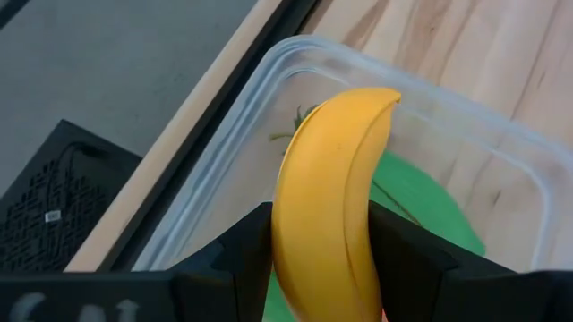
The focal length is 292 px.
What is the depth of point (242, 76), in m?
0.20
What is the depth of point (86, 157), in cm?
46.9
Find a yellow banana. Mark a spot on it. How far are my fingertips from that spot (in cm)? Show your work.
Where the fingertips would meet: pixel (315, 215), depth ≈ 11.0 cm
Yellow banana: pixel (335, 180), depth ≈ 8.4 cm
Forward = object depth - fingertip depth = 8.4 - 11.0 = -2.6 cm
Right of the fingertips ≈ 0.4 cm
Down from the fingertips ≈ -1.4 cm
Straight-line distance = √(forward² + right² + down²) = √((-2.6)² + 0.4² + (-1.4)²) = 3.0 cm
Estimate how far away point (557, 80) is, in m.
0.22
